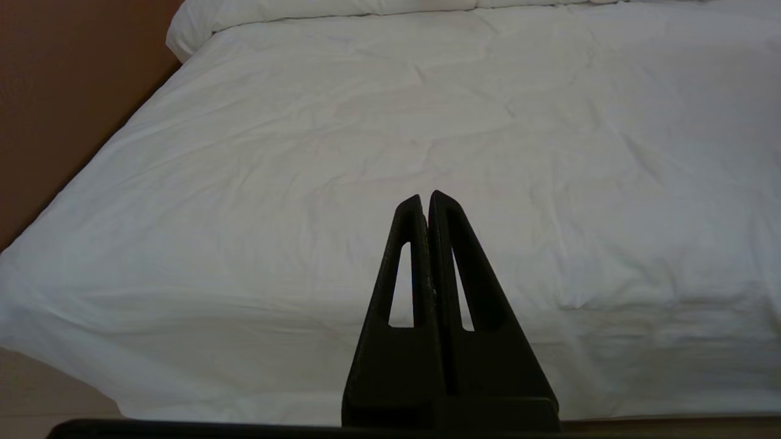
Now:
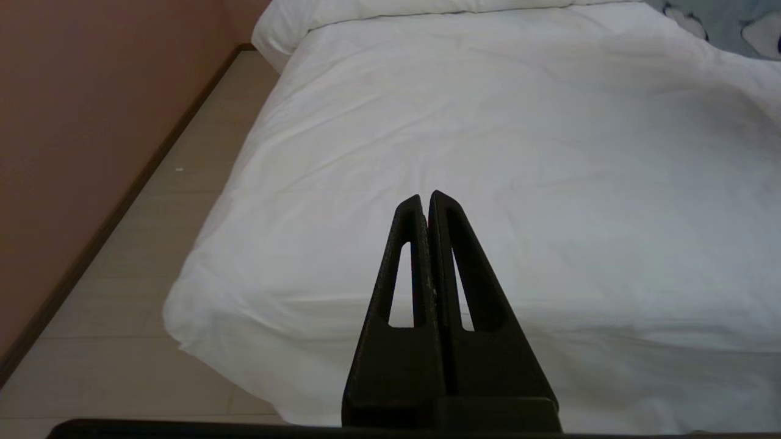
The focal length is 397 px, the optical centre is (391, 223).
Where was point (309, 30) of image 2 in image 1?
[213, 32]
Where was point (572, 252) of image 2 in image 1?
[359, 248]
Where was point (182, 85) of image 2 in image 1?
[124, 85]
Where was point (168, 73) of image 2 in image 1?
[106, 74]
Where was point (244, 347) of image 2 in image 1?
[56, 341]
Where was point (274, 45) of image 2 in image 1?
[183, 46]
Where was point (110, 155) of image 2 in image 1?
[34, 155]
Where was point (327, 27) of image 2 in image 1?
[230, 29]
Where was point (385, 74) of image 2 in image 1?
[262, 76]
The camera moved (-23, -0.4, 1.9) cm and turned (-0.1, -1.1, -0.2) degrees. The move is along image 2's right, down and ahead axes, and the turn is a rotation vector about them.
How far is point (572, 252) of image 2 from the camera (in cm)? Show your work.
In image 1: (359, 248)
Lens distortion: small
Without the rotation = (359, 248) rotated by (0.1, 1.1, 0.2) degrees = (367, 247)
Shift in x = 367 - 572 = -205 px
Pixels from centre = 367 - 391 = -24 px
Depth = (focal length * move right - pixels from centre * move ahead) / shift = (397 * (-23) - (-24) * 1.9) / (-205) = (-9131 - (-45.6)) / (-205) = -9085.4 / (-205) = 44.3 cm
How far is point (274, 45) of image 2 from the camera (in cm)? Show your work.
In image 1: (183, 46)
Lens distortion: small
Without the rotation = (183, 46) rotated by (0.1, 1.1, 0.2) degrees = (193, 46)
Shift in x = 193 - 274 = -81 px
Pixels from centre = 193 - 391 = -198 px
Depth = (focal length * move right - pixels from centre * move ahead) / shift = (397 * (-23) - (-198) * 1.9) / (-81) = (-9131 - (-376.2)) / (-81) = -8754.8 / (-81) = 108.1 cm
